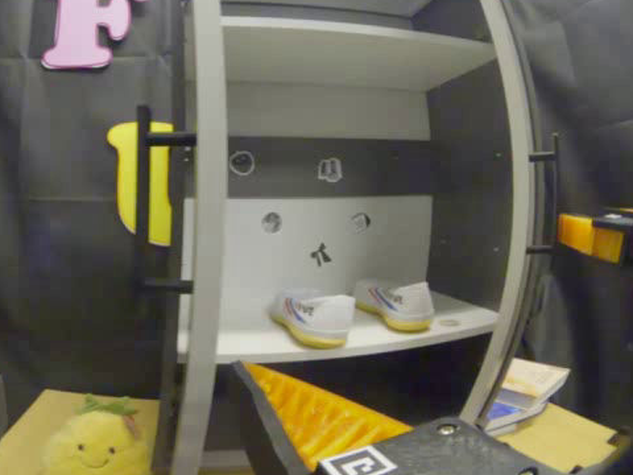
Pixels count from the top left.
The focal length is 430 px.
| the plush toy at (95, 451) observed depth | 25 inches |
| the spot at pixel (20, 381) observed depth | 38 inches |
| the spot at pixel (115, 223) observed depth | 38 inches |
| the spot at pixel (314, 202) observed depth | 34 inches |
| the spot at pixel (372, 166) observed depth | 35 inches |
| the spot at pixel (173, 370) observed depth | 20 inches |
